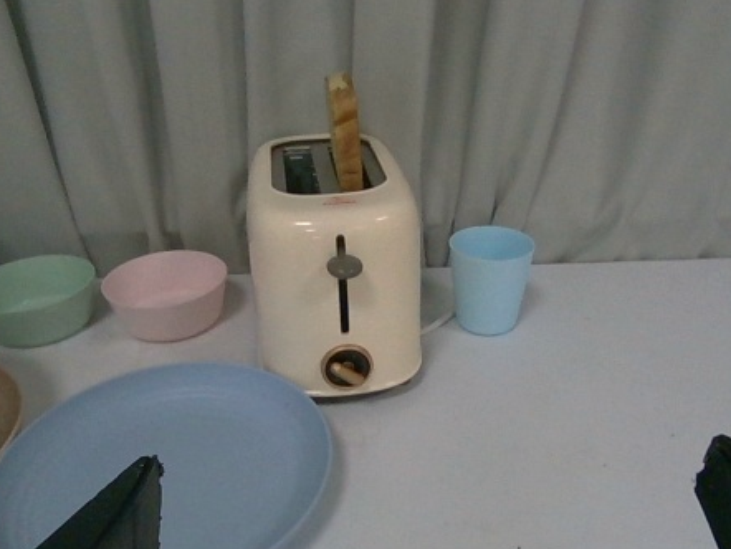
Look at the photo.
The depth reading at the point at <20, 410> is 50.4 cm.
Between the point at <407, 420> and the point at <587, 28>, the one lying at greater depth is the point at <587, 28>.
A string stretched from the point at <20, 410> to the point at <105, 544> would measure 49.5 cm.
